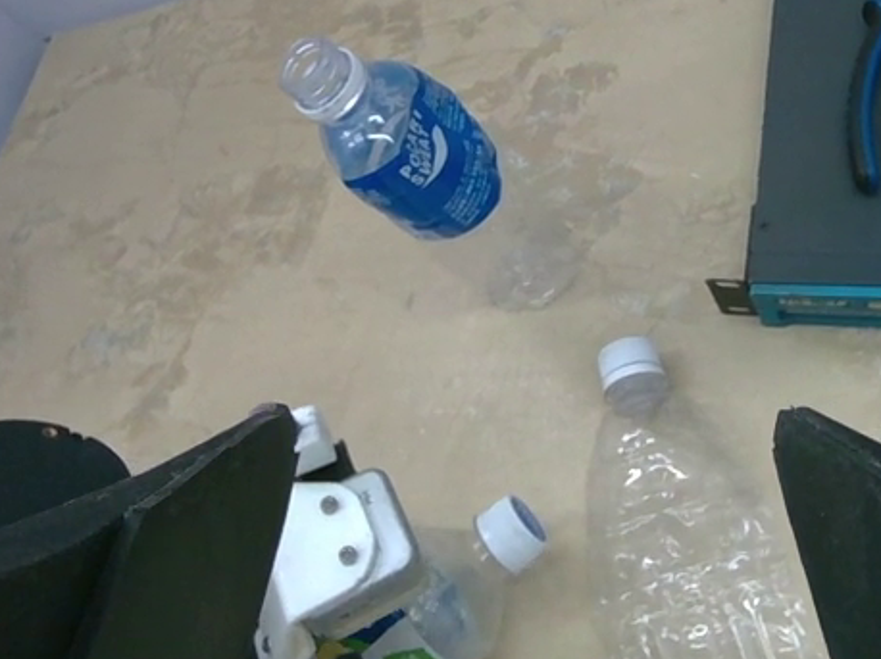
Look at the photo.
Nudging the labelled bottle at 433,636 sideways with fingers on its left side in the camera's view: away from the gripper or toward the gripper? Toward the gripper.
If the photo were flipped upside down, which of the labelled bottle at 433,636 or the white cap at 506,525 would end up nearer the bottom edge? The white cap.
